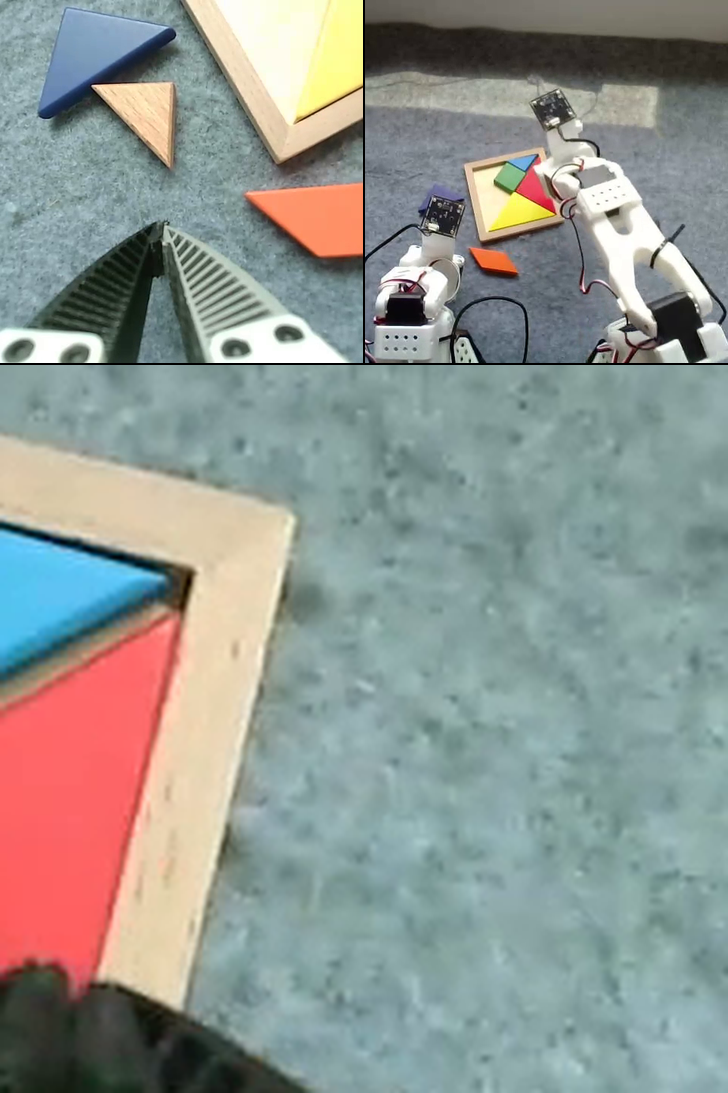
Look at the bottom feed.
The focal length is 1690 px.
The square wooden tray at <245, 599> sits 180 mm from the camera.
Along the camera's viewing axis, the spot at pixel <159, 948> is 173 mm out.
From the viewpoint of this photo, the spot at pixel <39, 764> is 174 mm away.
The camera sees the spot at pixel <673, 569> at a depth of 198 mm.
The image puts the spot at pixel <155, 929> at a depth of 173 mm.
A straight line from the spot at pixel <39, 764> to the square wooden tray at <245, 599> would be 28 mm long.
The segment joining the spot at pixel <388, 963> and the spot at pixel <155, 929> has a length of 27 mm.
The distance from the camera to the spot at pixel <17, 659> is 175 mm.
